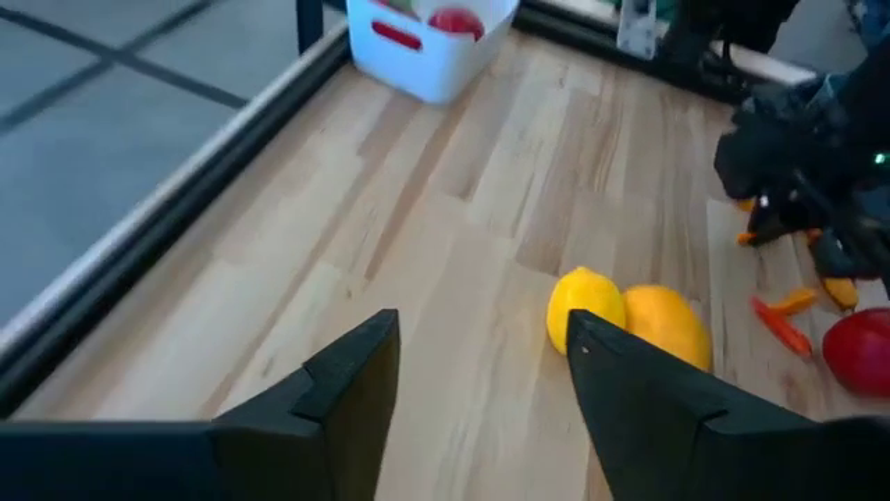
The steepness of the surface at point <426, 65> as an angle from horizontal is 87°.
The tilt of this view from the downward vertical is 38°.
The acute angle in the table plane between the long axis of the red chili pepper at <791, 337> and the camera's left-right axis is 60°.
